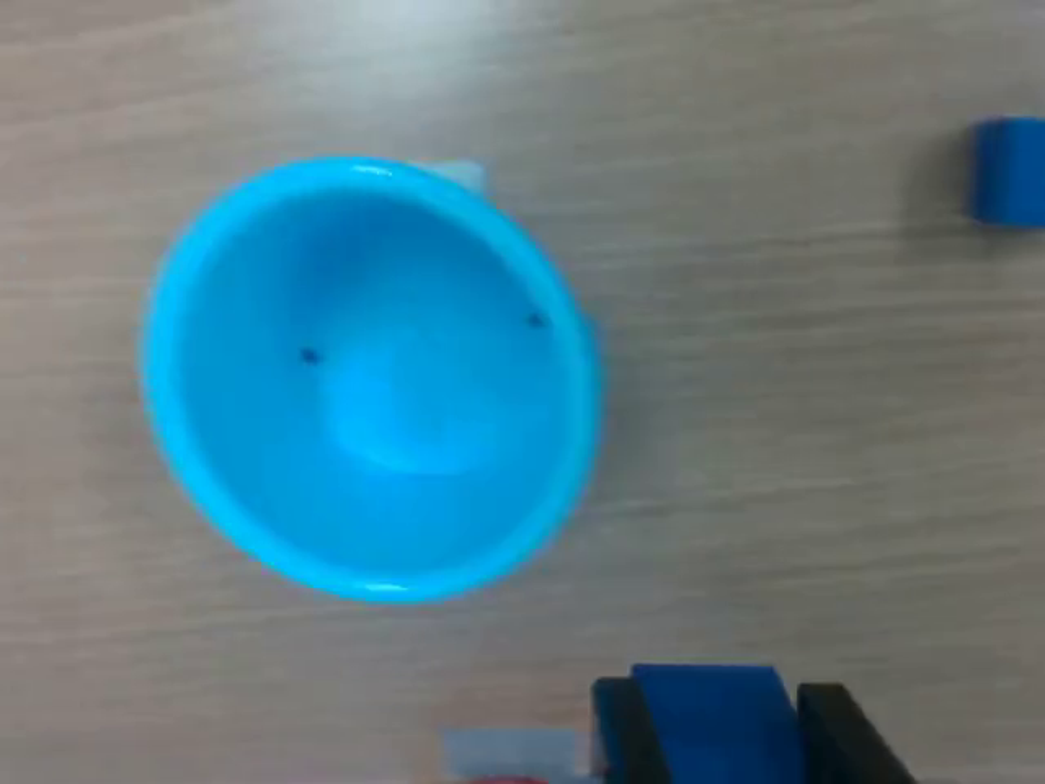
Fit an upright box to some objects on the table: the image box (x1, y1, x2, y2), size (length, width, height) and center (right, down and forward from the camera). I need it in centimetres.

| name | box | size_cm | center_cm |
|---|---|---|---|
| blue bowl | [142, 158, 601, 601] | [10.0, 9.3, 7.6] | [-3.0, -0.9, 25.3] |

